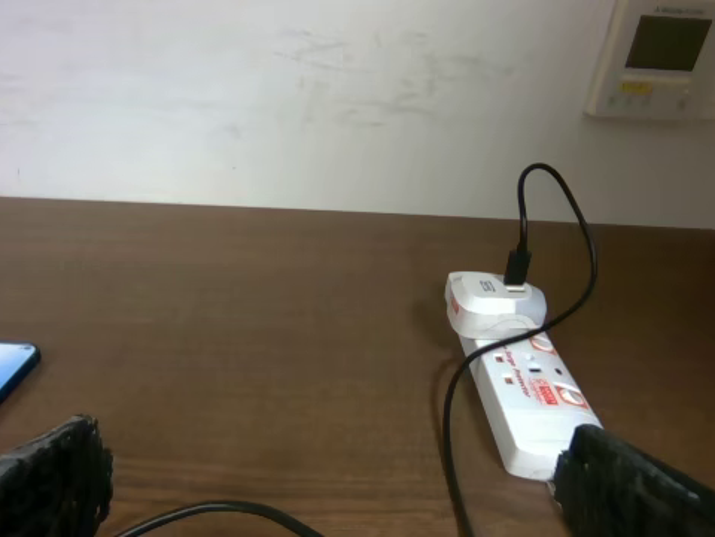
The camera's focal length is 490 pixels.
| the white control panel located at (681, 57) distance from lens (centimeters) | 53.8 |
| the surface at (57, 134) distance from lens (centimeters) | 55.1 |
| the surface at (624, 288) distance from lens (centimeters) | 50.7 |
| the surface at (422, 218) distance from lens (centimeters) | 61.8 |
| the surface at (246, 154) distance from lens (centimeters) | 57.6 |
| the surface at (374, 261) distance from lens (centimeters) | 51.4 |
